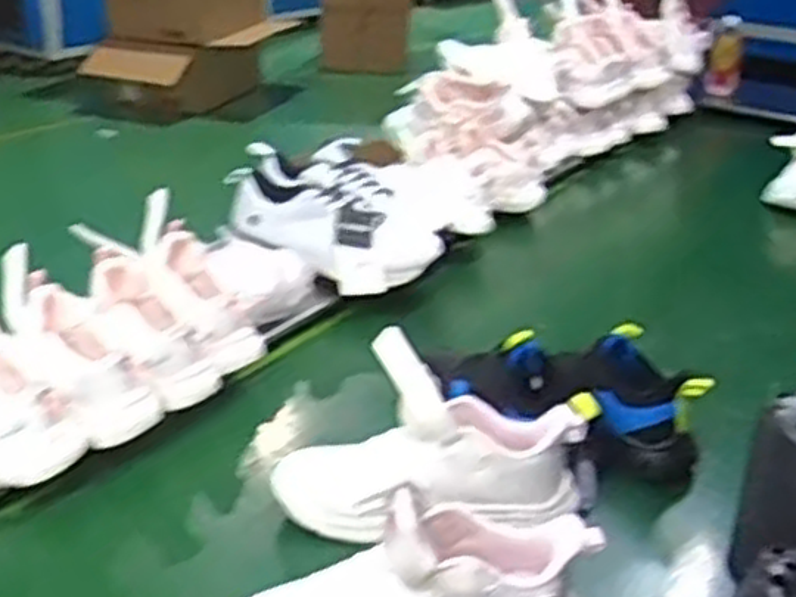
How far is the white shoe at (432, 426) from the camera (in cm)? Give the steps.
Opposite edges: (268, 480), (576, 480)
Physical size parallel to the image plane ≈ 27.5 cm
Size in pixels = 576 − 268 = 308 px
Focal length ≈ 990 px
Depth = focal length × physical size ÷ size in pixels = 990 × 27.5 ÷ 308 = 88.4 cm
